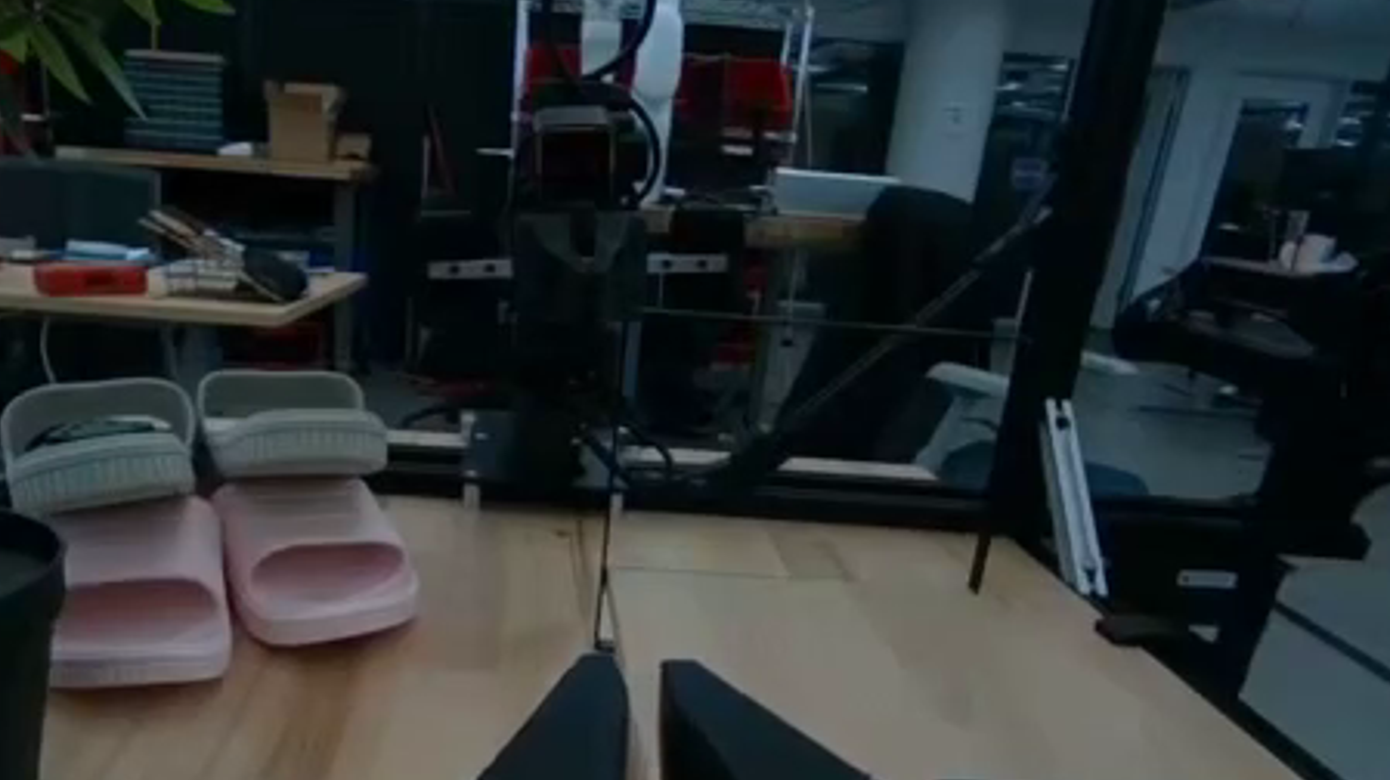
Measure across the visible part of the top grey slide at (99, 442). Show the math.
Actual size ≈ 9.5 cm
Endpoints: (3, 456), (193, 429)
Size in the image = √((193 - 3)² + (456 - 429)²) = 192 px
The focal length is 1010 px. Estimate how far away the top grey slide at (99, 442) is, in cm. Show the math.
Distance = focal length · actual size / size in the image = 1010 · 9.5 / 192 = 50.0 cm
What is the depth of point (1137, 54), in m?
0.642
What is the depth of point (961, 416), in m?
0.864
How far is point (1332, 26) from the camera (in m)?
3.565
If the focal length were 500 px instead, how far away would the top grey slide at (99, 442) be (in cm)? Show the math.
Distance = focal length · actual size / size in the image = 500 · 9.5 / 192 = 24.7 cm
